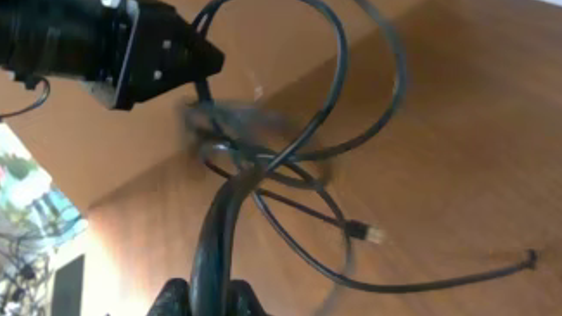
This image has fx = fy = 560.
I want the one farther from the camera, the spot at pixel (127, 28) or the spot at pixel (92, 208).
The farther one is the spot at pixel (92, 208).

If I'm looking through this camera, how far away is the spot at pixel (182, 175) in millimeters?
I'd estimate 966 mm.

am i right that the spot at pixel (173, 252) is further from camera than the spot at pixel (274, 287)
Yes.

